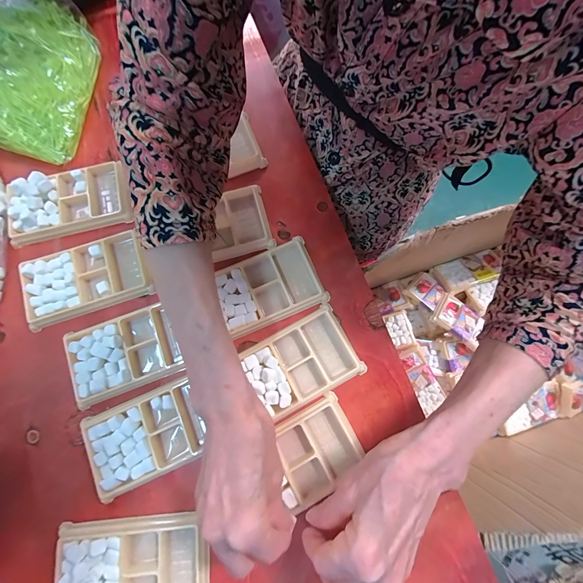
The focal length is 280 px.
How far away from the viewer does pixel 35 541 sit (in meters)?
0.26

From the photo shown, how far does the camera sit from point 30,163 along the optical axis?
329mm

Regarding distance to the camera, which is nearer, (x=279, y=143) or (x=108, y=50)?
(x=279, y=143)

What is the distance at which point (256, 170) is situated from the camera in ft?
1.09

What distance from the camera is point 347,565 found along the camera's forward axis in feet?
0.57

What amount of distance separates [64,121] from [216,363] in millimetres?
352

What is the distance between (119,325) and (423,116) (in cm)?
35.4

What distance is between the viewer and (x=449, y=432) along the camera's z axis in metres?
0.20

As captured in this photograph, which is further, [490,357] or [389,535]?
[490,357]

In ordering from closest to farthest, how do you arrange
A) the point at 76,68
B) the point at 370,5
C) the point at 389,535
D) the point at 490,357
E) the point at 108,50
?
the point at 389,535 < the point at 370,5 < the point at 490,357 < the point at 76,68 < the point at 108,50

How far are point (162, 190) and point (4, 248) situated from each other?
257mm

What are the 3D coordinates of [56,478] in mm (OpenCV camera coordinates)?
(-234, 186, 271)

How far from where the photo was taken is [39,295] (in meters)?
0.29

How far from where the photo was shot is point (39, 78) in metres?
0.33

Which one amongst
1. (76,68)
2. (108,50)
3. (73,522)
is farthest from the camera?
(108,50)

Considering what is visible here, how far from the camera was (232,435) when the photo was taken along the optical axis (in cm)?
19.7

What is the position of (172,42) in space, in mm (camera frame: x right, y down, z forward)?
(-73, -151, 169)

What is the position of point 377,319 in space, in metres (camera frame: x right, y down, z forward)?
(0.092, 0.030, 0.298)

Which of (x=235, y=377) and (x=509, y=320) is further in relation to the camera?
(x=509, y=320)

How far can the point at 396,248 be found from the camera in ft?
1.25

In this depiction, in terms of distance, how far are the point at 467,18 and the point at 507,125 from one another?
8.4 centimetres

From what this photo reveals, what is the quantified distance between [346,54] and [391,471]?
329 mm

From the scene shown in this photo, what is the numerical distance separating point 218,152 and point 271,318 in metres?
0.17
